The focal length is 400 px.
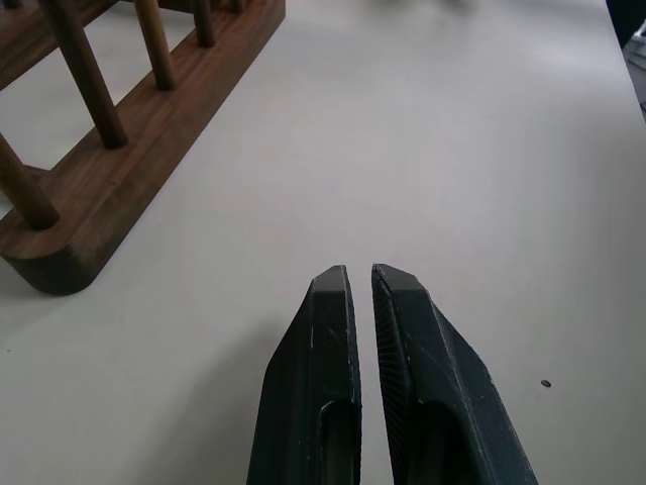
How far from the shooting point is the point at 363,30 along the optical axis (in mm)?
252

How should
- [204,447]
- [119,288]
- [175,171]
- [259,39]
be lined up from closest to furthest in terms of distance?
1. [204,447]
2. [119,288]
3. [175,171]
4. [259,39]

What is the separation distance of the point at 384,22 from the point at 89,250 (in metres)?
0.232

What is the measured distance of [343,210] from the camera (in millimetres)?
157

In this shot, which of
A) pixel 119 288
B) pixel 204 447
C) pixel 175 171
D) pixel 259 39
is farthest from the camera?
pixel 259 39

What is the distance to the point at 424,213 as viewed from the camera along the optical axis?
0.159 m

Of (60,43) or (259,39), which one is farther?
(259,39)

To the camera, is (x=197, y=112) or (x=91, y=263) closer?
(x=91, y=263)

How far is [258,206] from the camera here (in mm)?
157

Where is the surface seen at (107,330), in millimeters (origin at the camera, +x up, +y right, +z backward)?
(-27, -66, -121)

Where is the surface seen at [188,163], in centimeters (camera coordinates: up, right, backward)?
(3.5, -5.8, -17.0)

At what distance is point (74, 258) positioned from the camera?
0.118 m

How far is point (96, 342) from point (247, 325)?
4.5cm

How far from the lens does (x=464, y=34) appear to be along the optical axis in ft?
0.849

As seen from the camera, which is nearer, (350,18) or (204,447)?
(204,447)

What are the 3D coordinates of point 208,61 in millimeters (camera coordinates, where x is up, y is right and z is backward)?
(85, -53, -184)

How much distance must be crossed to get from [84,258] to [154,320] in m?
0.029

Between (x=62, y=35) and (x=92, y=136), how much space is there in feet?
0.119

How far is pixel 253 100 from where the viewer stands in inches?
7.87

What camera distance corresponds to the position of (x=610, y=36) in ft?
0.903

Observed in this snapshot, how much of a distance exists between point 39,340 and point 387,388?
0.106m

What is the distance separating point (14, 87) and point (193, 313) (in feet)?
0.526

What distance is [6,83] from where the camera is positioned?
0.189 meters
